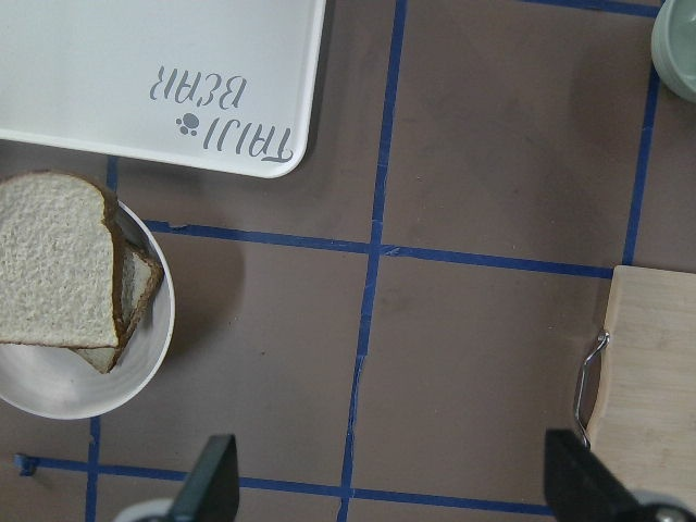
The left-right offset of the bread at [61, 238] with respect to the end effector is 0.230 m left.
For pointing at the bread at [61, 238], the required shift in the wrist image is up.
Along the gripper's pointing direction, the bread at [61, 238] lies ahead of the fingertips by 0.225 m.
